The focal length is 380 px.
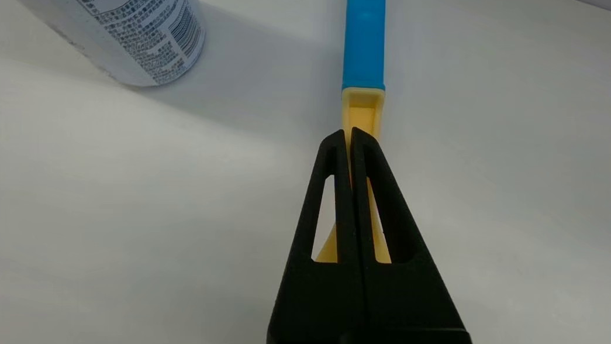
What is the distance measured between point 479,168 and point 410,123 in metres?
0.048

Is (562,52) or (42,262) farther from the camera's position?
(562,52)

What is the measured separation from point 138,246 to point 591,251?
0.250 meters

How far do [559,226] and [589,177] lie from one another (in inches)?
1.44

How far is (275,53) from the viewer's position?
0.220 m

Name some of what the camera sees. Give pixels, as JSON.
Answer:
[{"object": "spray can", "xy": [111, 11]}, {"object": "spoon", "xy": [365, 23]}]

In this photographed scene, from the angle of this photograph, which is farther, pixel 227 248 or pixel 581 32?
pixel 581 32

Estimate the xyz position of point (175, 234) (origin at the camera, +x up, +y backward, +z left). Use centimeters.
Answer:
(-3.3, -20.0, 6.8)

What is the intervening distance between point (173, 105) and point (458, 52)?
0.565 feet

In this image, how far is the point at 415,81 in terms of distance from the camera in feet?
0.732

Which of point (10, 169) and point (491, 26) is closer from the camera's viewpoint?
point (10, 169)

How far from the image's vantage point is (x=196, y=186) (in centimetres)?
20.5

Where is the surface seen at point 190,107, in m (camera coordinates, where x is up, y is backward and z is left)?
(0.036, -0.212, 0.065)

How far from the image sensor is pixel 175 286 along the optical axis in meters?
0.196

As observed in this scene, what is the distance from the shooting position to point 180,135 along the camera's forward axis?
0.209m

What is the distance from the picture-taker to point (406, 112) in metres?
0.220

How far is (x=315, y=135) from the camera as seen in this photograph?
0.699 ft

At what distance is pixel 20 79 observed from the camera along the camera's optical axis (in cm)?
20.8
